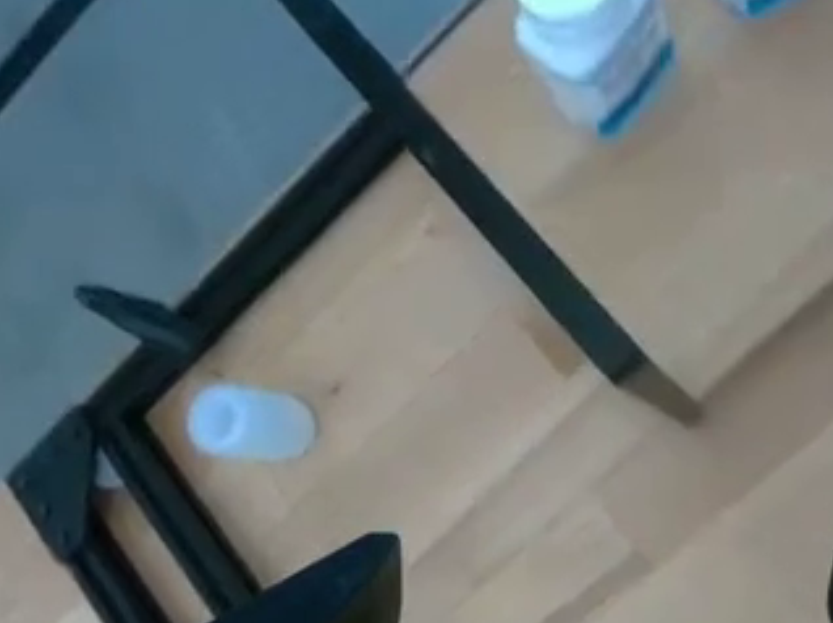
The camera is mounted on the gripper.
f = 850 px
In this image, is the plain white bottle at pixel <247, 422> narrower than 0.07m? (Y/N)
=> Y.
Tell me which of the small whitish medicine bottle at pixel <595, 43> and the plain white bottle at pixel <247, 422> is more distant from the lens. Reply in plain English.
=> The plain white bottle, it's more distant.
